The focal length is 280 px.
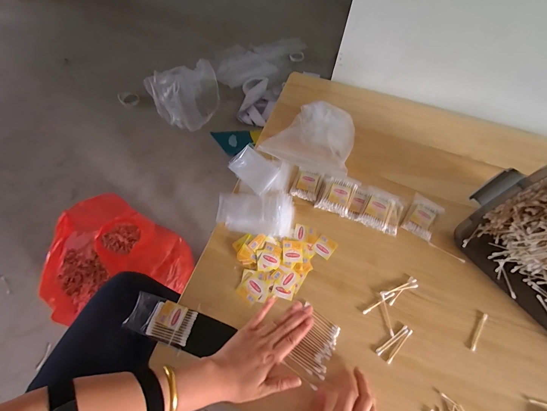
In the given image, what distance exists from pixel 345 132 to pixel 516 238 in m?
0.380

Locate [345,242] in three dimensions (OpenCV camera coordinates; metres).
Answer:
(0.145, 0.074, 0.568)

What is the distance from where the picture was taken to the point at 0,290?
100.2cm

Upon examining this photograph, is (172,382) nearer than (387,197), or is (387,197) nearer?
(172,382)

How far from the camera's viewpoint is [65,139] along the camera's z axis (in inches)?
49.74

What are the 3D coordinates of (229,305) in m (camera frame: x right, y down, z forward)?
(-0.080, 0.182, 0.511)

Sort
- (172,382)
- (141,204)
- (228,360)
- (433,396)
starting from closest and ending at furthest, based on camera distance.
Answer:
(172,382) → (228,360) → (433,396) → (141,204)

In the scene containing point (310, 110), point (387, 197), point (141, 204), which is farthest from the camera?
point (141, 204)

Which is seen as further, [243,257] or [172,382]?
[243,257]

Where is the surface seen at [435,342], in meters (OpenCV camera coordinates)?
(0.283, 0.239, 0.490)

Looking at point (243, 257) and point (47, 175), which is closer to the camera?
point (243, 257)

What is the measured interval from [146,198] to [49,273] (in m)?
0.567

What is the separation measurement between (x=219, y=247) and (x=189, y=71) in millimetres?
1056

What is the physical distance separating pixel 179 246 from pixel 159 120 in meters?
0.693

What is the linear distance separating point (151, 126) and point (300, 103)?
89.5cm

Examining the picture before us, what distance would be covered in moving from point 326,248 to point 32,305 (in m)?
1.076

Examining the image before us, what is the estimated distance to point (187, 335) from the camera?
487 millimetres

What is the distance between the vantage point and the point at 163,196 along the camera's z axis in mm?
1241

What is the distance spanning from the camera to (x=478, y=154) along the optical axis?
2.242ft

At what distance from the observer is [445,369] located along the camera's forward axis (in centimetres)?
47.4

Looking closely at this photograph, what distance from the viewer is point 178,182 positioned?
1261 mm

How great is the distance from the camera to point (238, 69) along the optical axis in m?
1.578

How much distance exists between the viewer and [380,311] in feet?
1.675
